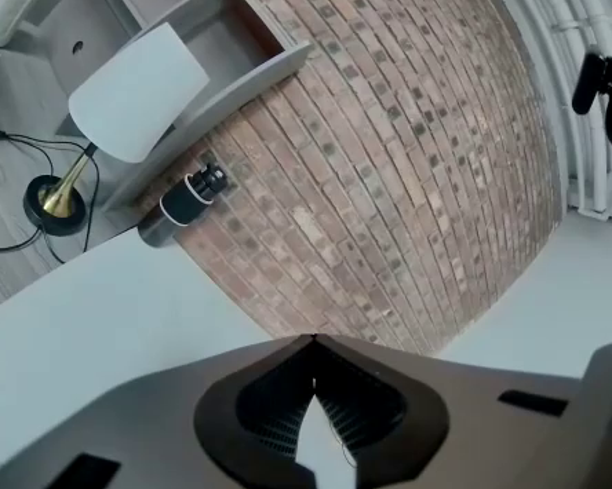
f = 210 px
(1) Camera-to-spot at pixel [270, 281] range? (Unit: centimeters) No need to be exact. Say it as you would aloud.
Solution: Sixty-five centimetres.
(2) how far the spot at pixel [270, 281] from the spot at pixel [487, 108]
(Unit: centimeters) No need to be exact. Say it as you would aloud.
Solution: One hundred four centimetres.
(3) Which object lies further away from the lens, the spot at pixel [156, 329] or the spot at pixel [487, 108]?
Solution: The spot at pixel [487, 108].
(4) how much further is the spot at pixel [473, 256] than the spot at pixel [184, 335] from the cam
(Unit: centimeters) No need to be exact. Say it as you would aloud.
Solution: Thirty-six centimetres.
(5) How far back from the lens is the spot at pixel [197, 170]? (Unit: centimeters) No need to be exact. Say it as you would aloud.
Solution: Fifty-one centimetres.
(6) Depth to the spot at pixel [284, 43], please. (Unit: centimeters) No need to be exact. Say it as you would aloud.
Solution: Thirty-two centimetres.
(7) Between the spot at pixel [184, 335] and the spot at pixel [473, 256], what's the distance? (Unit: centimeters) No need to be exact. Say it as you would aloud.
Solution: One hundred six centimetres.
